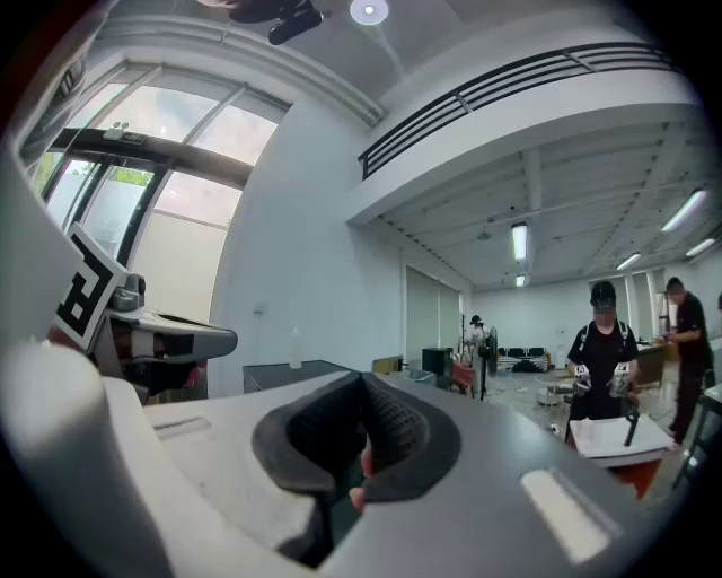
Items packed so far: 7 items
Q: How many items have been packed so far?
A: 7 items
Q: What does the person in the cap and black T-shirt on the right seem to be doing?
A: Working with hand-held devices at a table
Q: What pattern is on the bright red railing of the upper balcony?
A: The railing is black, with plain horizontal bars
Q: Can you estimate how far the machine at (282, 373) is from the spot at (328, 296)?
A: 3.1 feet
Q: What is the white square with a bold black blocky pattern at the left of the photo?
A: It is a printed fiducial marker, the kind a camera can use for tracking.
